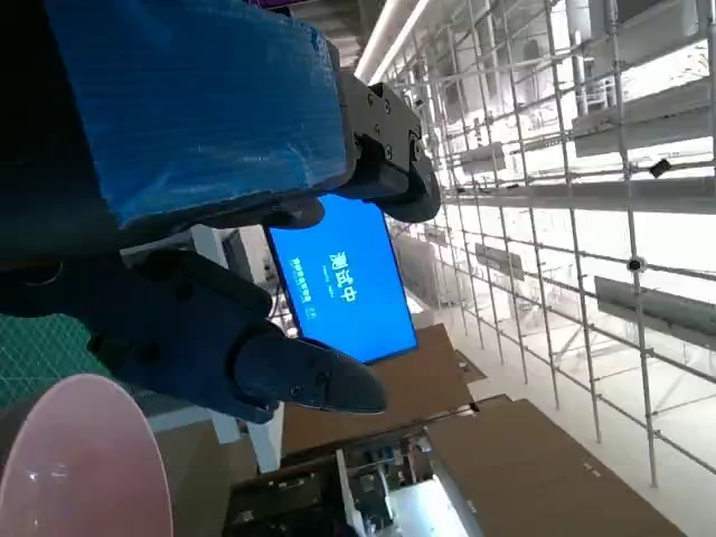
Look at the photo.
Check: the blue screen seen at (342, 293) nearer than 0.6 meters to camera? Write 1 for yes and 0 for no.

0

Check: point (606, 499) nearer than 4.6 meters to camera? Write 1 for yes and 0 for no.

1

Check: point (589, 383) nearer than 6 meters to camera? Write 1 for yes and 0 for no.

1

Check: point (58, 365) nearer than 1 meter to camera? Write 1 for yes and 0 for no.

1

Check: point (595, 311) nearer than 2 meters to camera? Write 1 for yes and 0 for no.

0

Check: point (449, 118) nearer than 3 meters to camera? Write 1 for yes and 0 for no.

0

